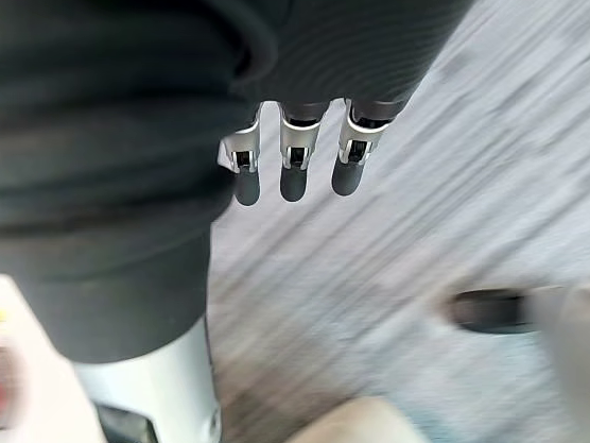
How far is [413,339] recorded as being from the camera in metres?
0.548

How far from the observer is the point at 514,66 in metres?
0.553

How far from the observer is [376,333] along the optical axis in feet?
1.873

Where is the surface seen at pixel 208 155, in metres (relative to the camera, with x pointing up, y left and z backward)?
(0.013, 0.018, -0.064)

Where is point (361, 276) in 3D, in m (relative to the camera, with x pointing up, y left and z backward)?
(-0.101, -0.120, -0.593)

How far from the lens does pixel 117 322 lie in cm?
8.1

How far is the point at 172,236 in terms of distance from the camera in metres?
0.062

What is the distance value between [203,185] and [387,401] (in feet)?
1.955

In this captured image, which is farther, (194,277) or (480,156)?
(480,156)

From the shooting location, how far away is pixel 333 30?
0.208 ft

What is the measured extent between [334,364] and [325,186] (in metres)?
0.336

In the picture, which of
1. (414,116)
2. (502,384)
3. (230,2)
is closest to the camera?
(230,2)

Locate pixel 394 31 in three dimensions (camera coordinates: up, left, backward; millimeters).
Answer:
(38, -19, -65)

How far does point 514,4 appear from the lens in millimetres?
566

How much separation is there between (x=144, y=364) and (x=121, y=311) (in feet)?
0.082

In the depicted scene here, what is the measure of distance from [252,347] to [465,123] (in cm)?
57.8

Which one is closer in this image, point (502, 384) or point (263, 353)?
point (502, 384)

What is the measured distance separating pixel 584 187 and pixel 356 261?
1.136ft

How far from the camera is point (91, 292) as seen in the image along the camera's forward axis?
0.073 meters

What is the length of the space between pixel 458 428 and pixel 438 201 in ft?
1.168

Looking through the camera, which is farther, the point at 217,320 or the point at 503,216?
the point at 217,320

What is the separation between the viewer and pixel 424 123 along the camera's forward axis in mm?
591

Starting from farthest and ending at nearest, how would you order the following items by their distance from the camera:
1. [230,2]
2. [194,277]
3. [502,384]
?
1. [502,384]
2. [194,277]
3. [230,2]
